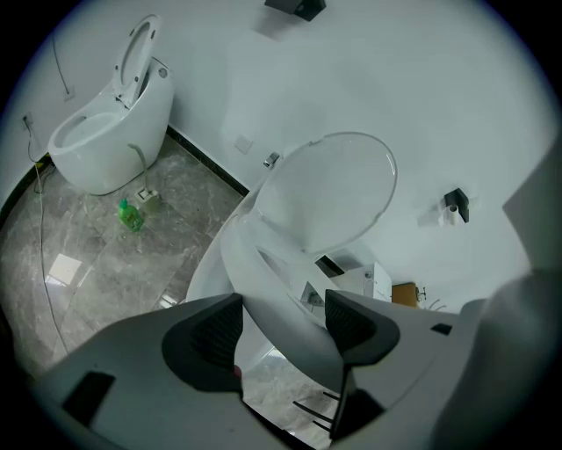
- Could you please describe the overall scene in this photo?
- The photo shows a bathroom seen at a tilted angle, with white toilets, pale walls and a grey marble-look tiled floor. Dark gripper fingers reach in from the bottom of the view. Black fixtures are mounted on the wall.
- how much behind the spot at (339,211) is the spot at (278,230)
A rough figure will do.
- 9 cm
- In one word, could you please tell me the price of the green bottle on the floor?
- Unknown
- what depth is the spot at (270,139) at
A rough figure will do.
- 58 cm
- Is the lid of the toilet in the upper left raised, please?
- Yes, it is raised.
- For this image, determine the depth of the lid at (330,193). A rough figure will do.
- 35 cm
